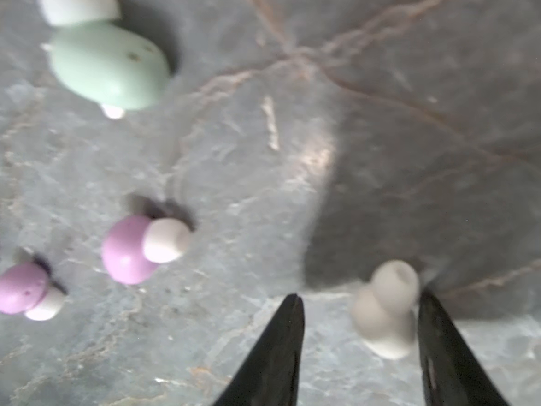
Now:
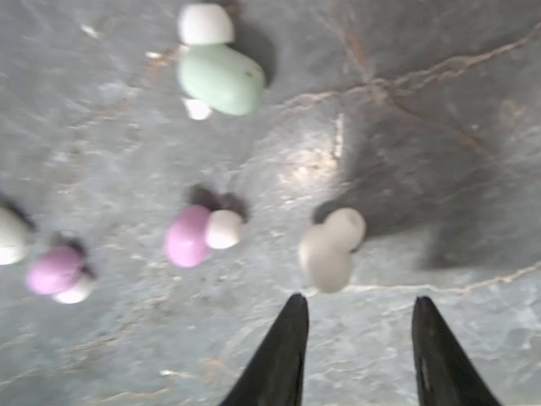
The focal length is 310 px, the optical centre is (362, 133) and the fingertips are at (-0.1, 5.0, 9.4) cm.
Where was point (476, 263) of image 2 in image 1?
[459, 265]
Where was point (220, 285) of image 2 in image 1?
[186, 296]
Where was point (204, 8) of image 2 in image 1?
out of view
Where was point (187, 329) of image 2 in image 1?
[167, 339]
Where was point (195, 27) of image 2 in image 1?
[58, 3]
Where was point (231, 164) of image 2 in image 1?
[163, 167]
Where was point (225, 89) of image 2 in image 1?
[109, 78]
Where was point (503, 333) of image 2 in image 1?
[501, 341]
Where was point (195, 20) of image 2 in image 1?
out of view
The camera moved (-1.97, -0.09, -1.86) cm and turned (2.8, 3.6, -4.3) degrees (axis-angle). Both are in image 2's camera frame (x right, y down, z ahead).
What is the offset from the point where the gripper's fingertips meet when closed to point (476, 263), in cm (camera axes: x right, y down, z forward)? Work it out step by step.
In image 1: (459, 265)
Lens distortion: small
With the camera's turn undone = (459, 265) rotated by (-2.8, -3.6, 4.3) degrees = (429, 287)
Disparity in x = 429 - 476 = -47 px
Pixels from centre = 429 - 362 = 67 px
Depth = (focal length · move right - pixels from centre · move ahead) / disparity = (310 · (-1.97) - 67 · (-1.86)) / (-47) = (-610.7 - (-124.62)) / (-47) = -486.08 / (-47) = 10.3 cm
Right of the camera ≈ 3.8 cm
Down from the camera ≈ 4.0 cm
Offset = (right, down, depth) - fingertips = (3.8, 4.0, 10.3) - (-0.1, 5.0, 9.4) = (3.9, -1.0, 0.9) cm
Between the fingers? maybe
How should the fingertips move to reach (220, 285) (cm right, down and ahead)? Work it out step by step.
In image 1: (186, 296)
Lens distortion: small
With the camera's turn undone = (186, 296) rotated by (-2.8, -3.6, 4.3) degrees = (141, 308)
Disparity in x = 141 - 220 = -79 px
Pixels from centre = 141 - 362 = -221 px
Depth = (focal length · move right - pixels from centre · move ahead) / disparity = (310 · (-1.97) - (-221) · (-1.86)) / (-79) = (-610.7 - 411.06) / (-79) = -1021.76 / (-79) = 12.9 cm
Right of the camera ≈ -5.9 cm
Down from the camera ≈ 5.9 cm
Offset = (right, down, depth) - fingertips = (-5.9, 5.9, 12.9) - (-0.1, 5.0, 9.4) = (-5.8, 0.9, 3.5) cm
Between the fingers? no
